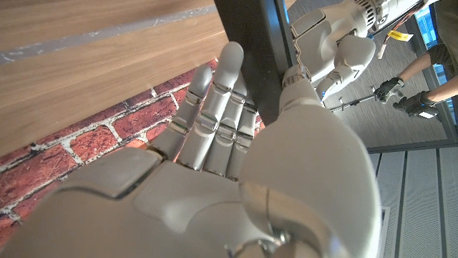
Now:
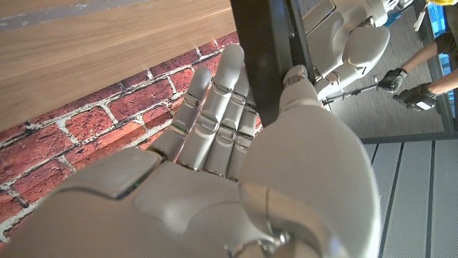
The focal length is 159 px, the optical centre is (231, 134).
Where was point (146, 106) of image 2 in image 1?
[150, 123]
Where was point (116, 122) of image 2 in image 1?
[120, 140]
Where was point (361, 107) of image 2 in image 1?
[360, 117]
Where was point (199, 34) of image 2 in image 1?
[201, 54]
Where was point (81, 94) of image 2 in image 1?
[87, 114]
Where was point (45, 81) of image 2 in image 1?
[54, 103]
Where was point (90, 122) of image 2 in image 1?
[94, 141]
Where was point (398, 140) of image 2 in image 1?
[402, 148]
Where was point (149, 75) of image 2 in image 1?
[153, 93]
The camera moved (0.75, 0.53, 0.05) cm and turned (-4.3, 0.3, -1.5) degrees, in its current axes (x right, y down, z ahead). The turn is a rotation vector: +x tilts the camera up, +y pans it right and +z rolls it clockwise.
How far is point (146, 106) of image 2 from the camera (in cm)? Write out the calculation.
Same point in image 1: (150, 123)
Lens distortion: small
With the camera's turn undone = (150, 123) rotated by (4.3, -0.3, 1.5) degrees = (149, 109)
Disparity in x = 149 − 146 = 3 px, too small to triangulate
Depth ≈ 47.7 cm
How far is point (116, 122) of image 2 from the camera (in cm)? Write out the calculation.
Same point in image 1: (120, 140)
Lens distortion: small
With the camera's turn undone = (120, 140) rotated by (4.3, -0.3, 1.5) degrees = (119, 125)
Disparity in x = 119 − 116 = 3 px, too small to triangulate
Depth ≈ 43.1 cm
